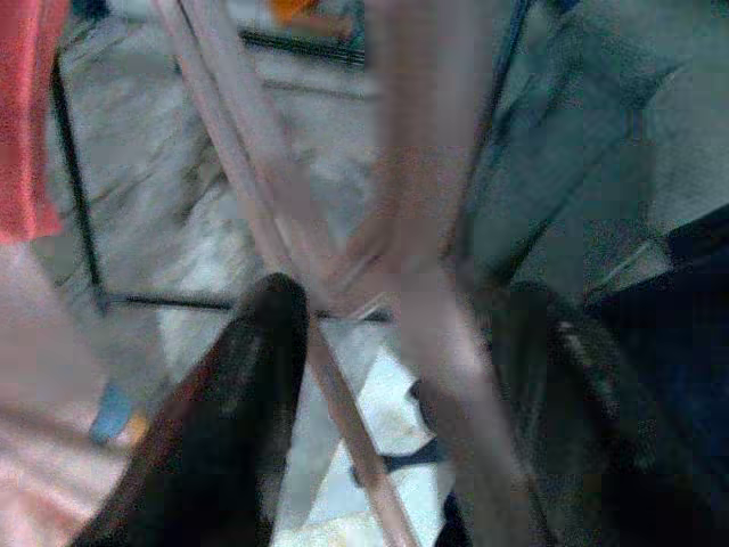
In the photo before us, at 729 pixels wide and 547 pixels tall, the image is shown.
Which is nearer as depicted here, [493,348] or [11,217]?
[493,348]

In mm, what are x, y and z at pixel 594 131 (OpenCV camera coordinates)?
(313, -186, 627)

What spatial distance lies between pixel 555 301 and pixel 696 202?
450 millimetres

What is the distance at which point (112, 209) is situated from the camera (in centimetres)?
87.0

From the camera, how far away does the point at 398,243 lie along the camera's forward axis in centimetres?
9.2

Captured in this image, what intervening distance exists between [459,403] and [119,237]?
88.9 cm

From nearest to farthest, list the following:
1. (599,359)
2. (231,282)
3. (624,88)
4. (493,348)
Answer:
(599,359), (493,348), (624,88), (231,282)

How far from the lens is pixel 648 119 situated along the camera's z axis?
1.728 ft

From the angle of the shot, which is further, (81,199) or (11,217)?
(81,199)

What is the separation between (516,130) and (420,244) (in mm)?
754

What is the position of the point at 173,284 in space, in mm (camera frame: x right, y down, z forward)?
(-340, 29, 820)

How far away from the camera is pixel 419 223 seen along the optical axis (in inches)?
3.41

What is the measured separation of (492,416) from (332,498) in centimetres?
69.7

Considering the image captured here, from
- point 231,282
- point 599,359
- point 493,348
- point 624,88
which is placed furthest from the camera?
point 231,282

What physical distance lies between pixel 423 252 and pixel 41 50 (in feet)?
0.696

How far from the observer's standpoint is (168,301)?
790mm

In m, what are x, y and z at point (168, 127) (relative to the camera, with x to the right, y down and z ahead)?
(-0.429, -0.308, 1.004)

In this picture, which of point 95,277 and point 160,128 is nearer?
point 95,277

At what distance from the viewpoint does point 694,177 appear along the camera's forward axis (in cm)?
44.3

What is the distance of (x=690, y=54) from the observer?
0.512 m

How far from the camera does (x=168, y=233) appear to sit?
2.849 ft

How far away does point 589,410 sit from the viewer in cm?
6.3

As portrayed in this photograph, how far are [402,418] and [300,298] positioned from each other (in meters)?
0.742
